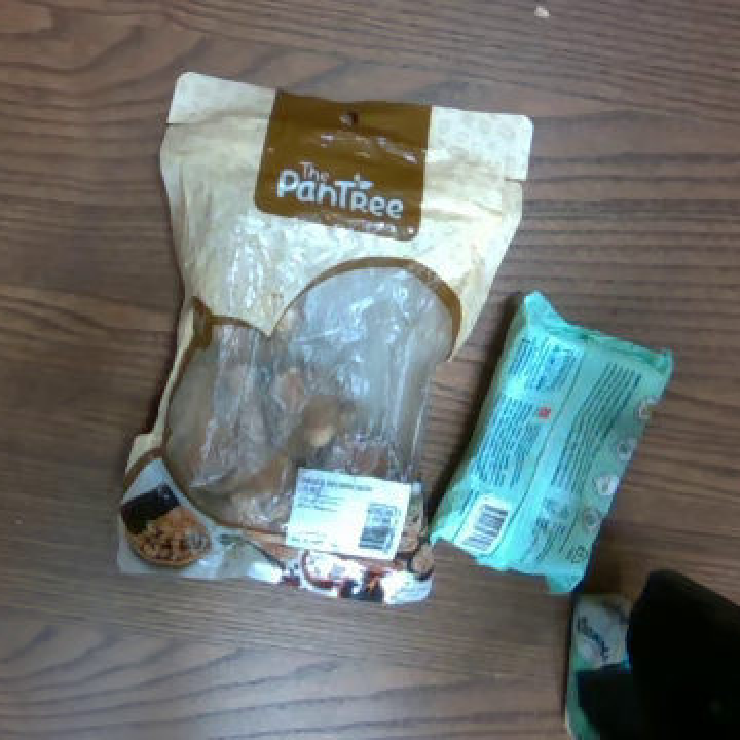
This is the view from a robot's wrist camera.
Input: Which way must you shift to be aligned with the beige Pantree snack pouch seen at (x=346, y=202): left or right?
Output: right
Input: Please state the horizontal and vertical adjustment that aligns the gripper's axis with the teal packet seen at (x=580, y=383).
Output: right: 13.5 cm / down: 6.1 cm
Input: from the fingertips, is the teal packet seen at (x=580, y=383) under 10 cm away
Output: nope
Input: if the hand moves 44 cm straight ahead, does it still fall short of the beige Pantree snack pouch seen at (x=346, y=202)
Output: nope
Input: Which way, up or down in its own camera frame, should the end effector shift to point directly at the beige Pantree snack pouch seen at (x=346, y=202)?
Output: up
